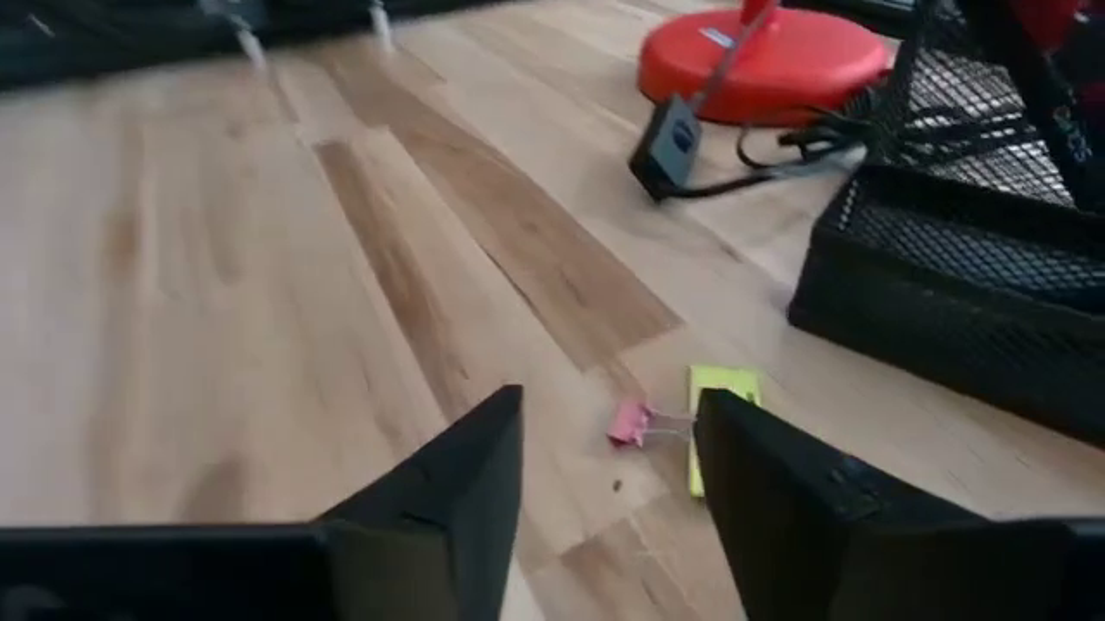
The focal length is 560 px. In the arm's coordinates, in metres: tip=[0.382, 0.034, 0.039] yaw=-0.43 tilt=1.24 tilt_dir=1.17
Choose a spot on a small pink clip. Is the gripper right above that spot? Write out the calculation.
Small pink clip: pixel (631, 423)
Where the gripper would land: (624, 535)
Error right in the picture ≈ 0.004 m
Error up in the picture ≈ 0.032 m
Picture right, in the arm's axes = (cos(yaw), sin(yaw)) = (cos(-0.43), sin(-0.43)) = (0.909, -0.417)
Picture up, in the arm's axes = (-sin(yaw), cos(yaw)) = (0.417, 0.909)
Move = error right · picture right + error up · picture up = 0.004 · (0.909, -0.417) + 0.032 · (0.417, 0.909) = (0.017, 0.027) m
Target = tip + move = (0.382, 0.034) + (0.017, 0.027) = (0.399, 0.061) m
Length of the move = √(0.017² + 0.027²) = 0.032 m
Lined up (within 0.02 m)? 0.032 ≥ 0.02, so no
